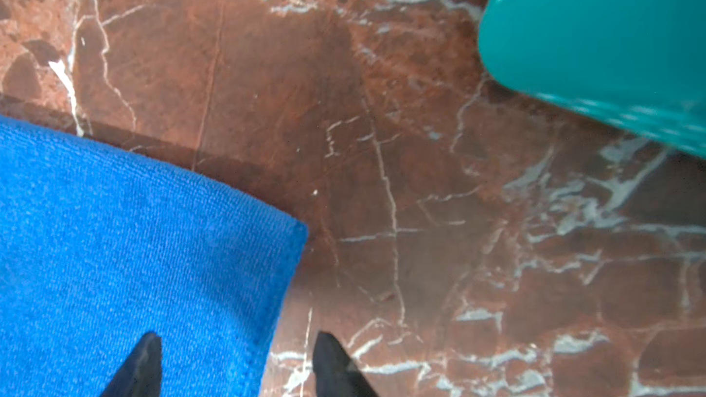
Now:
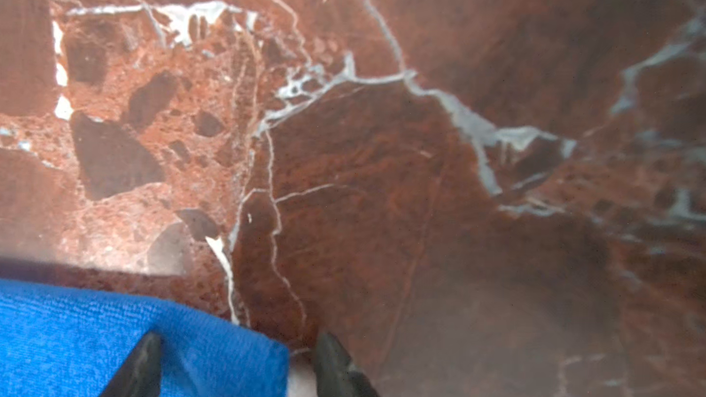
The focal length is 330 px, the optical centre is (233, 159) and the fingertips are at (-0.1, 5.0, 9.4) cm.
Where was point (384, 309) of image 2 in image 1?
[195, 104]
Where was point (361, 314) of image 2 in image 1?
[178, 110]
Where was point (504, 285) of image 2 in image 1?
[281, 71]
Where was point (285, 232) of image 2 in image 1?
[112, 49]
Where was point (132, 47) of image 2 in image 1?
out of view
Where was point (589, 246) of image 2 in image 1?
[337, 32]
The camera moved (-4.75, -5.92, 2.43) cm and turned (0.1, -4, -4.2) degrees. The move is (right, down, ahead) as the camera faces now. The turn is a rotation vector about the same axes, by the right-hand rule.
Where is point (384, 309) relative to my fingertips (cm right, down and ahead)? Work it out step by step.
In image 1: (195, 104)
Lens distortion: small
Corrected for the turn = (195, 104) rotated by (-0.1, 4, 4.2) degrees = (222, 103)
Parallax in y = 103 − 309 = -206 px
Pixels from centre = 103 − 159 = -56 px
Depth = (focal length × move down − pixels from centre × move ahead) / parallax = (330 × (-5.92) − (-56) × 2.43) / (-206) = (-1953.6 − (-136.08)) / (-206) = -1817.52 / (-206) = 8.8 cm
Right of the camera ≈ 4.0 cm
Down from the camera ≈ 3.8 cm
Offset = (right, down, depth) − fingertips = (4.0, 3.8, 8.8) − (-0.1, 5.0, 9.4) = (4.1, -1.2, -0.6) cm
Between the fingers? maybe
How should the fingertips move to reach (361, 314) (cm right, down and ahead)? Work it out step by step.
In image 1: (178, 110)
Lens distortion: small
Corrected for the turn = (178, 110) rotated by (-0.1, 4, 4.2) degrees = (205, 108)
Parallax in y = 108 − 314 = -206 px
Pixels from centre = 108 − 159 = -51 px
Depth = (focal length × move down − pixels from centre × move ahead) / parallax = (330 × (-5.92) − (-51) × 2.43) / (-206) = (-1953.6 − (-123.93)) / (-206) = -1829.67 / (-206) = 8.9 cm
Right of the camera ≈ 3.5 cm
Down from the camera ≈ 3.9 cm
Offset = (right, down, depth) − fingertips = (3.5, 3.9, 8.9) − (-0.1, 5.0, 9.4) = (3.6, -1.1, -0.5) cm
Between the fingers? maybe
